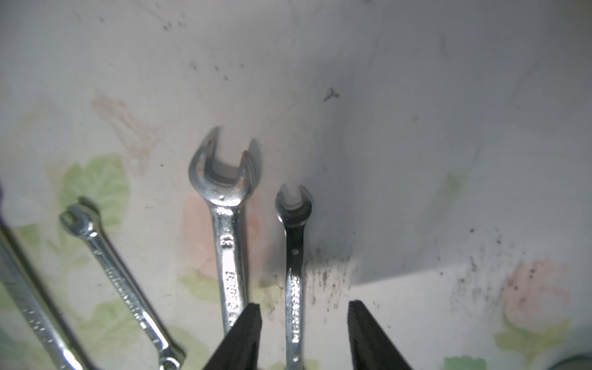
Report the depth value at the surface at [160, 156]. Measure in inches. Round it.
About 4 in.
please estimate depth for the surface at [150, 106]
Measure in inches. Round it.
Roughly 3 in.
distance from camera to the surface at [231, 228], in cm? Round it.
It's 10 cm away.
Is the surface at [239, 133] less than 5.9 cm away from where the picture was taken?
No
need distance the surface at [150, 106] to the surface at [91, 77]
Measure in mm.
roughly 23 mm
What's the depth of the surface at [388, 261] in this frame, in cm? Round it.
Maybe 10 cm.
